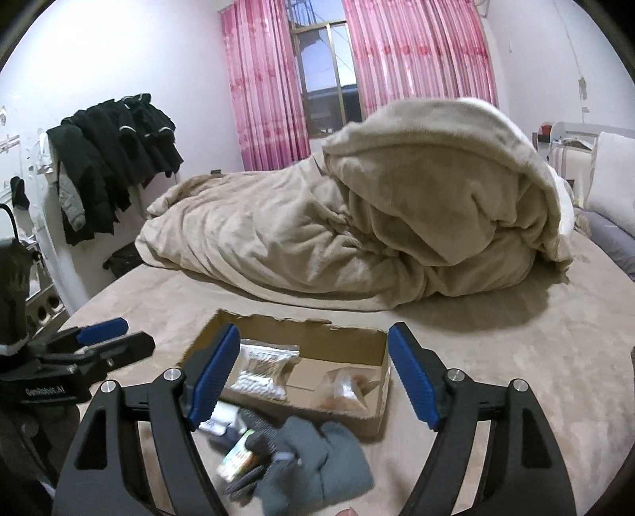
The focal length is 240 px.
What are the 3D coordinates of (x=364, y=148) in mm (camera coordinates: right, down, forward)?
(71, -157, 314)

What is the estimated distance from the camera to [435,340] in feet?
1.091

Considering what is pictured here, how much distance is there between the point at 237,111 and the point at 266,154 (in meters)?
0.726

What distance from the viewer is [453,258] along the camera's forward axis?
0.361m

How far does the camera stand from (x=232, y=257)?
20.28 inches

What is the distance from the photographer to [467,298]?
40.5 cm

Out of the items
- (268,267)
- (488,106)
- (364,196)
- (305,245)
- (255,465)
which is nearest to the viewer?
(255,465)

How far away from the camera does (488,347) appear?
291mm

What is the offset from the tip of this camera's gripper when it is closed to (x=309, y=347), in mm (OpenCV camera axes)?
(-7, 85, 200)

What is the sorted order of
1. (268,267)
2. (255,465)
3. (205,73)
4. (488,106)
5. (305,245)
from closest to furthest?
(255,465)
(488,106)
(305,245)
(268,267)
(205,73)

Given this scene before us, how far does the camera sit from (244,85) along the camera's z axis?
7.810 feet

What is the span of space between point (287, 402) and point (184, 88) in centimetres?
284.5

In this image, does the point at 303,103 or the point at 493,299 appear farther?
the point at 303,103

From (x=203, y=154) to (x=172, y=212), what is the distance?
2052mm

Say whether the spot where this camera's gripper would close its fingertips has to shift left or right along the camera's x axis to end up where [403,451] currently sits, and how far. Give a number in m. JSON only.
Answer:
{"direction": "right", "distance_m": 0.097}

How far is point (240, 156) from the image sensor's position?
2867 mm

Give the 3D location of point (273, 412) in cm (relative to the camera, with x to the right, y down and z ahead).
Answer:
(-4.3, 16.3, 22.5)

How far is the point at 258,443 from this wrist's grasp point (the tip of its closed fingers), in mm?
149

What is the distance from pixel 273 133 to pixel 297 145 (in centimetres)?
33.2

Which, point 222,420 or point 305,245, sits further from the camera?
point 305,245

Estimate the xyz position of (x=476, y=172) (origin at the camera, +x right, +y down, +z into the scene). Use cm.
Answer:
(19.5, -10.6, 23.2)

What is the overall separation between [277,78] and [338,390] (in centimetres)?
304.2

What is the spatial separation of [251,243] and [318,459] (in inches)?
16.17

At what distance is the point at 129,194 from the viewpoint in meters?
1.371

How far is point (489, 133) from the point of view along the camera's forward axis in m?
0.206

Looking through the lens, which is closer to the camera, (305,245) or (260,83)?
(305,245)

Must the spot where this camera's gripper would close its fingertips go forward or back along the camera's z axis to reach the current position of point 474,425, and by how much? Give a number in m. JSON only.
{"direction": "back", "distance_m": 0.078}
